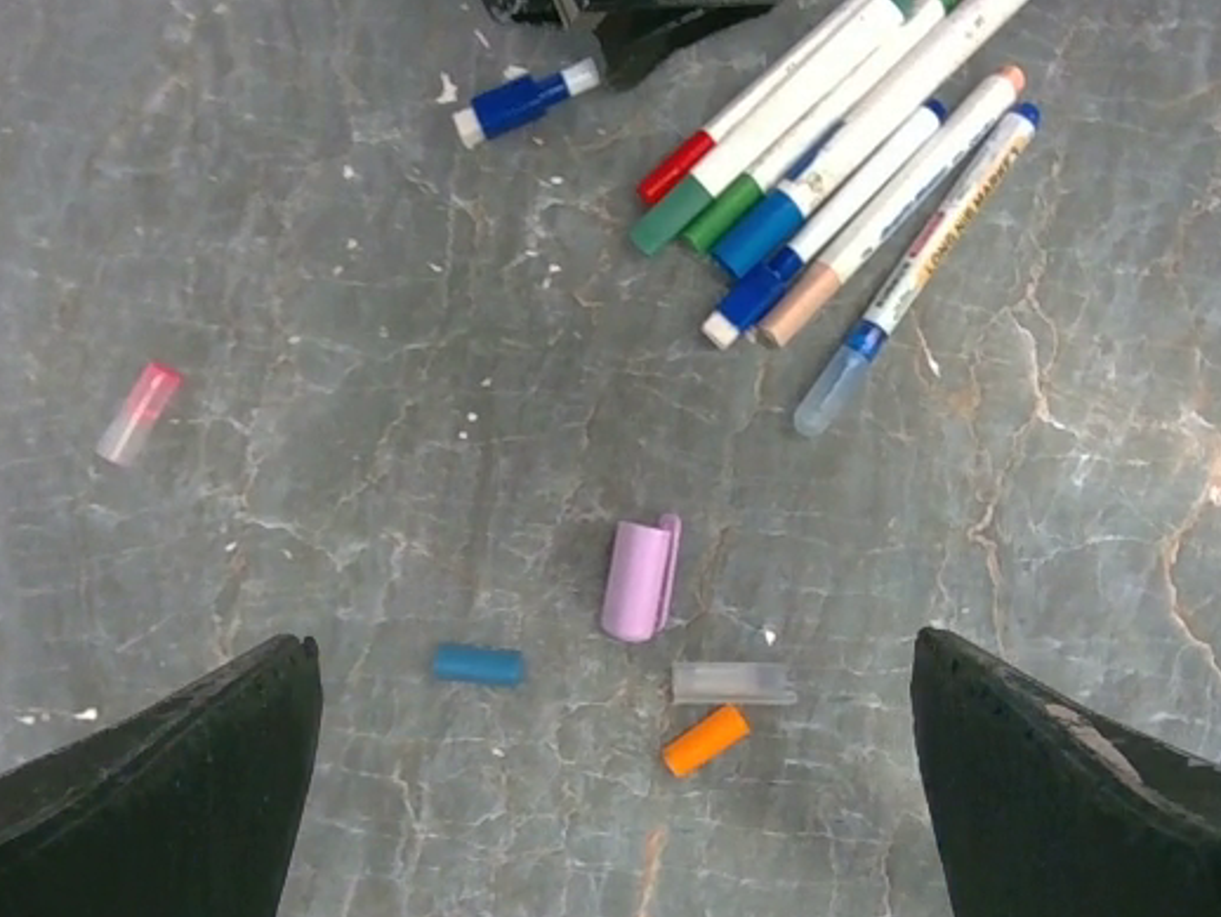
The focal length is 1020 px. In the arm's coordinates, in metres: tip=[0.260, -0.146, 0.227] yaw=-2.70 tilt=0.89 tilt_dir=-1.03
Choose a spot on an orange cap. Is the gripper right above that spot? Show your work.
Orange cap: at (715, 734)
Where the gripper would land: (689, 581)
Error right in the image ≈ 0.009 m
Error up in the image ≈ -0.053 m
Image right, in the arm's axes = (cos(yaw), sin(yaw)) = (cos(-2.70), sin(-2.70)) = (-0.904, -0.427)
Image up, in the arm's axes = (-sin(yaw), cos(yaw)) = (0.427, -0.904)
Move = error right · image right + error up · image up = 0.009 · (-0.904, -0.427) + (-0.053) · (0.427, -0.904) = (-0.031, 0.044) m
Target = tip + move = (0.260, -0.146) + (-0.031, 0.044) = (0.229, -0.102) m
Distance to move = √((-0.031)² + 0.044²) = 0.054 m
Lined up (within 0.02 m)? 0.054 ≥ 0.02, so no
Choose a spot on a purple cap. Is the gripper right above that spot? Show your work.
Purple cap: at (647, 545)
Where the gripper would land: (689, 581)
Error right in the image ≈ -0.013 m
Error up in the image ≈ 0.013 m
Image right, in the arm's axes = (cos(yaw), sin(yaw)) = (cos(-2.70), sin(-2.70)) = (-0.904, -0.427)
Image up, in the arm's axes = (-sin(yaw), cos(yaw)) = (0.427, -0.904)
Move = error right · image right + error up · image up = -0.013 · (-0.904, -0.427) + 0.013 · (0.427, -0.904) = (0.017, -0.006) m
Target = tip + move = (0.260, -0.146) + (0.017, -0.006) = (0.277, -0.152) m
Distance to move = √(0.017² + (-0.006)²) = 0.018 m
Lined up (within 0.02 m)? 0.018 < 0.02, so yes
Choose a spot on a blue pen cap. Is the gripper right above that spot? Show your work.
Blue pen cap: at (465, 663)
Where the gripper would land: (689, 581)
Error right in the image ≈ -0.079 m
Error up in the image ≈ -0.029 m
Image right, in the arm's axes = (cos(yaw), sin(yaw)) = (cos(-2.70), sin(-2.70)) = (-0.904, -0.427)
Image up, in the arm's axes = (-sin(yaw), cos(yaw)) = (0.427, -0.904)
Move = error right · image right + error up · image up = -0.079 · (-0.904, -0.427) + (-0.029) · (0.427, -0.904) = (0.059, 0.060) m
Target = tip + move = (0.260, -0.146) + (0.059, 0.060) = (0.319, -0.086) m
Distance to move = √(0.059² + 0.060²) = 0.084 m
Lined up (within 0.02 m)? 0.084 ≥ 0.02, so no
